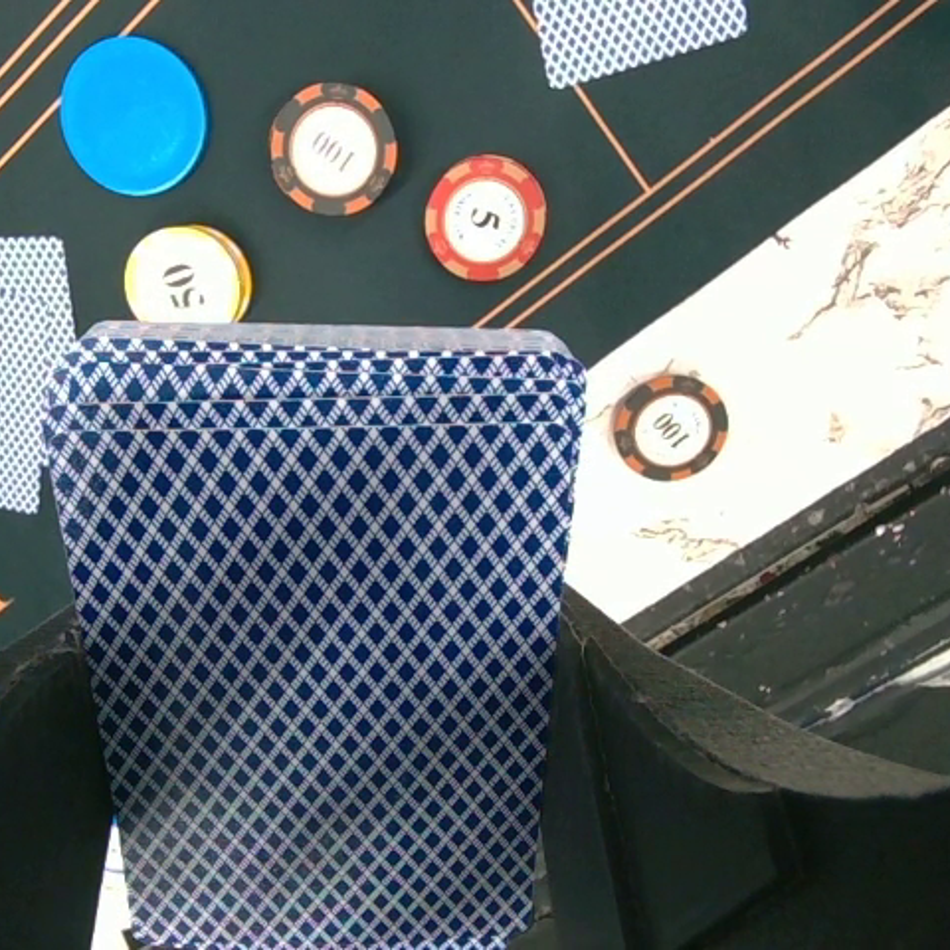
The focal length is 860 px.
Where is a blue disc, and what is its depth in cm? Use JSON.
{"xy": [133, 103], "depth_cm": 28.6}
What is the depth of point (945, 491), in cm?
32.2
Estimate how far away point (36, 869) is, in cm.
9.3
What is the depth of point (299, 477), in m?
0.104
